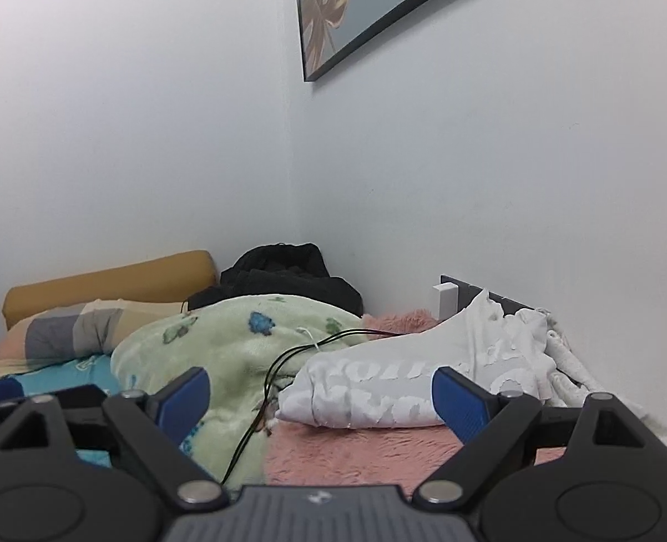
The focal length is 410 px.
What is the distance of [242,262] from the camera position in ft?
4.549

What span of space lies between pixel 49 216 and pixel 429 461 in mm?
1563

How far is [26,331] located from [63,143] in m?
0.739

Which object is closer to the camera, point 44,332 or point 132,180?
point 44,332

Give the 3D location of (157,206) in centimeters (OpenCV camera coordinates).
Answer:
(-66.0, -24.3, 144.6)

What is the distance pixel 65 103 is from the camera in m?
1.238

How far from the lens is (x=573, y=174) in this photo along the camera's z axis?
0.437 meters

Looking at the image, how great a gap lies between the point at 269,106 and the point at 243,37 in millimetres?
316

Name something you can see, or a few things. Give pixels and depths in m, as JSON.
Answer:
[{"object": "pink blanket", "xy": [359, 453], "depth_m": 0.372}]

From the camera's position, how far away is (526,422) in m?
0.077

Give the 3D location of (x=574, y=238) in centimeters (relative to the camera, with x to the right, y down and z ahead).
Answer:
(30.4, -4.1, 45.7)

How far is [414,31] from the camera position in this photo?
2.226 ft

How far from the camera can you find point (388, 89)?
2.701 ft

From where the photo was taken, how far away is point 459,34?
1.874 ft

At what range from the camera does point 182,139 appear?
1.434m

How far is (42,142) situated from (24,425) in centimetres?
165.1

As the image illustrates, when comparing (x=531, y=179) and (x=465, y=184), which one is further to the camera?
(x=465, y=184)
